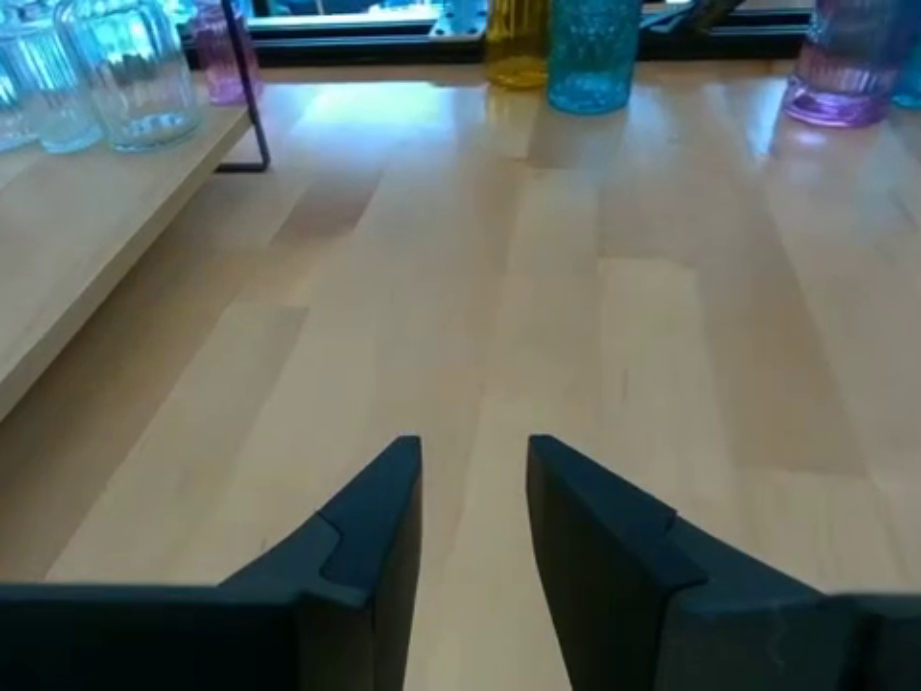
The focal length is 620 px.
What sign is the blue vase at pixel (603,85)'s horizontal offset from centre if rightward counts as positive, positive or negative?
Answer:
positive
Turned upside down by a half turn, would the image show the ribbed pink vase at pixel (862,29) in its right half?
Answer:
no
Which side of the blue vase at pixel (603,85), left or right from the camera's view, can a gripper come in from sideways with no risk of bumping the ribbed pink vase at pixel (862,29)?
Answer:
left
